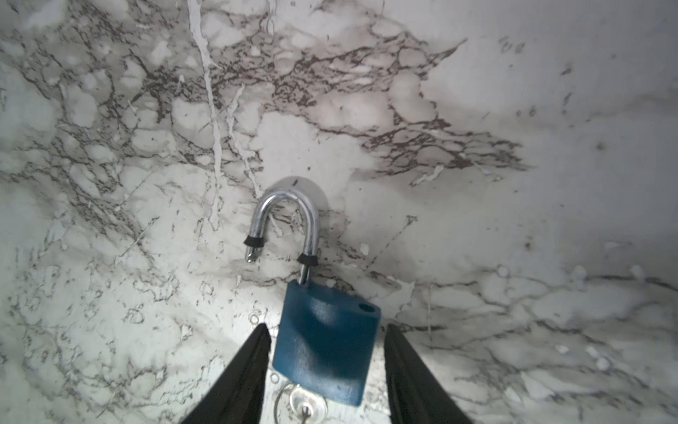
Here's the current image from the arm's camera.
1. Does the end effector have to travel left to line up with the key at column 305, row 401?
yes
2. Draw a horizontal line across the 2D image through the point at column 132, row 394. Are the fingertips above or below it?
above
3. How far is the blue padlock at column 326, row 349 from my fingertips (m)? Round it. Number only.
0.01
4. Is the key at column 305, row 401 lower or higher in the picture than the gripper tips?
lower
